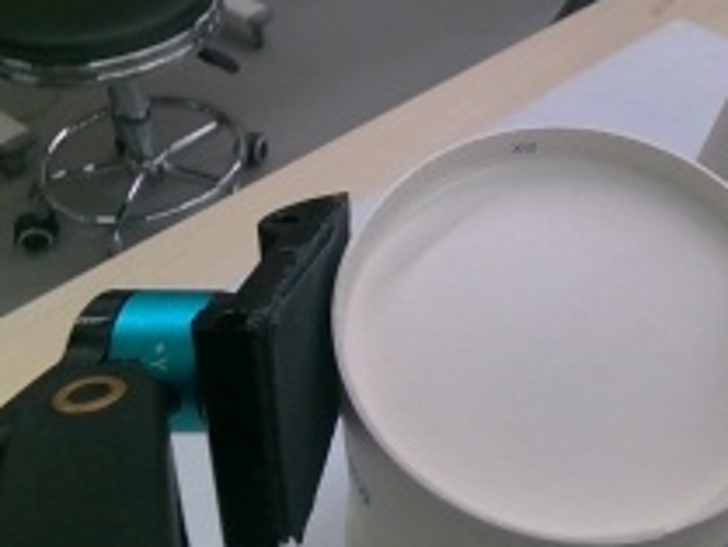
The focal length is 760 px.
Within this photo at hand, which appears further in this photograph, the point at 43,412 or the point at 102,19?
the point at 102,19

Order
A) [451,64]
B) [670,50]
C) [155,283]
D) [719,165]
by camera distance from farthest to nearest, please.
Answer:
1. [451,64]
2. [670,50]
3. [155,283]
4. [719,165]

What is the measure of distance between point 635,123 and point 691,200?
400 mm

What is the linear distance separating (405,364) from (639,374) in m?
0.026

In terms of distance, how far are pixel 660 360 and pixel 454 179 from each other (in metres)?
0.035

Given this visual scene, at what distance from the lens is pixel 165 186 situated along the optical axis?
54.24 inches

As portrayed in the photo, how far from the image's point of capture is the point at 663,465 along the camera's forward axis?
0.249ft

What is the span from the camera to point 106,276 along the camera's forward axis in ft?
1.385

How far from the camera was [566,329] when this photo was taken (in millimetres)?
86

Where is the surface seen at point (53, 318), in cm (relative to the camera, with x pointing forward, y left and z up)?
(40.3, 15.0, -2.2)

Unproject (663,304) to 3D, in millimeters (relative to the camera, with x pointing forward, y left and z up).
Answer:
(87, -36, -4)

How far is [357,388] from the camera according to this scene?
0.084m

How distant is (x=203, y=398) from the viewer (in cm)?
8.2

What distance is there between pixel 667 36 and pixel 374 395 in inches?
21.38

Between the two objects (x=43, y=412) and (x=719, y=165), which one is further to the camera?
(x=719, y=165)

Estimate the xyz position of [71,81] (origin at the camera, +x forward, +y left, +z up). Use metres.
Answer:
(0.967, 0.346, 0.232)

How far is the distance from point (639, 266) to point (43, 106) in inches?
65.77

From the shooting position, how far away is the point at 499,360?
0.279ft

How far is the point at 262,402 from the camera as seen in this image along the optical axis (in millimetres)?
78

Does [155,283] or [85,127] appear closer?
[155,283]

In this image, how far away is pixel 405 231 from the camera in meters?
0.096

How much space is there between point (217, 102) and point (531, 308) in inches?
61.88

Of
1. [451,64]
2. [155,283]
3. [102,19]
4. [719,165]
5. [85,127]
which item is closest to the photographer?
[719,165]
